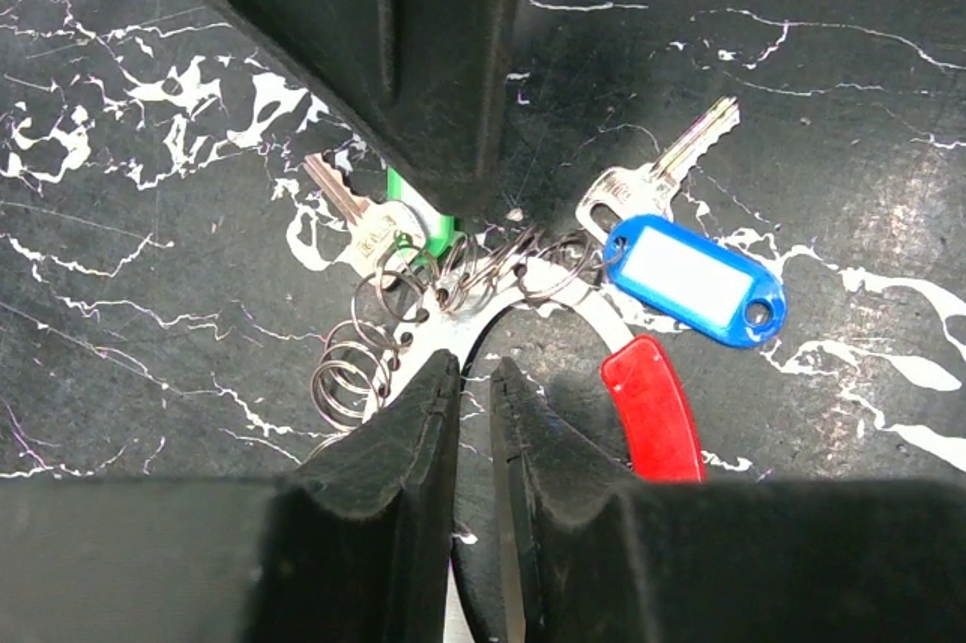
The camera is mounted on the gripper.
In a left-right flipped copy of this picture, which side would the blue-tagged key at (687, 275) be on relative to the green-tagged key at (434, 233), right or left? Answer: left
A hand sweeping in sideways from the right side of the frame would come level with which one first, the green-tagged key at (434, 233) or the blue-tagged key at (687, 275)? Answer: the blue-tagged key
